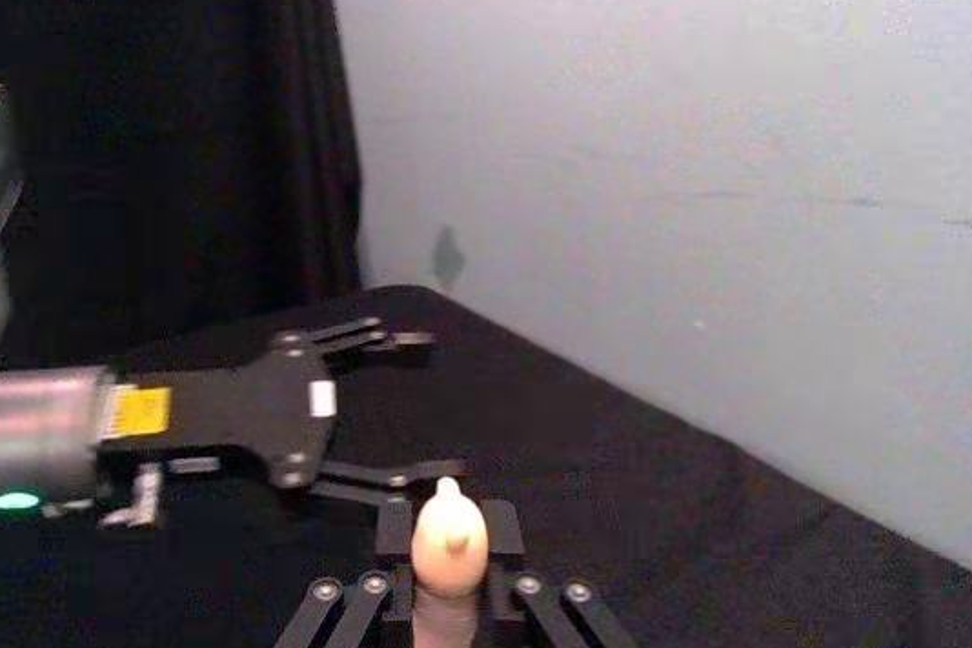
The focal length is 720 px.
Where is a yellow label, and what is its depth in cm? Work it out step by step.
Pixel: (139, 410)
Opposite edges: (114, 414), (169, 411)
Apparent size = sqrt((169 - 114)**2 + (414 - 411)**2) = 55 px
Actual size ~ 2.3 cm
Depth = focal length * actual size / apparent size = 720 * 2.3 / 55 = 30.1 cm
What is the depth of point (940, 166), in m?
0.338
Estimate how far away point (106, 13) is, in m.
0.814
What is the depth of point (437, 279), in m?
0.814
